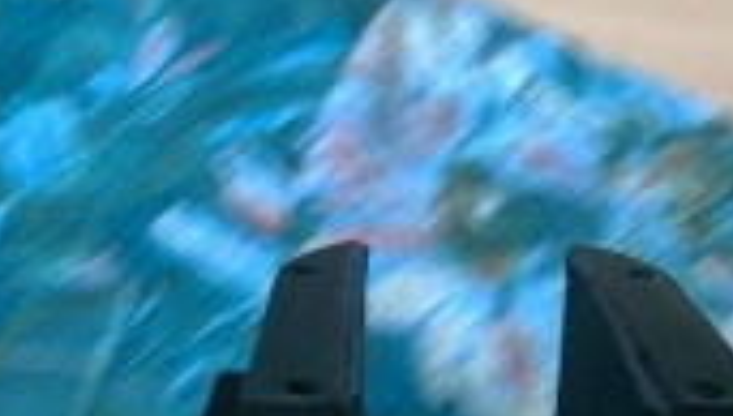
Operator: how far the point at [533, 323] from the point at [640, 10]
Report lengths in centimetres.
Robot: 9.1 cm.
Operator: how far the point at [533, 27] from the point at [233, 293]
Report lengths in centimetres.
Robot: 9.6 cm.
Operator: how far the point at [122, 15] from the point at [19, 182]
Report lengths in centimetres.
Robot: 5.2 cm.
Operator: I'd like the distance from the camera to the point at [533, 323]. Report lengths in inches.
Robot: 6.6 in.
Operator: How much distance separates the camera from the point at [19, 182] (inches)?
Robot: 7.5 in.
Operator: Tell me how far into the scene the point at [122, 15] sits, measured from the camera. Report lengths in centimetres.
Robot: 22.0 cm.
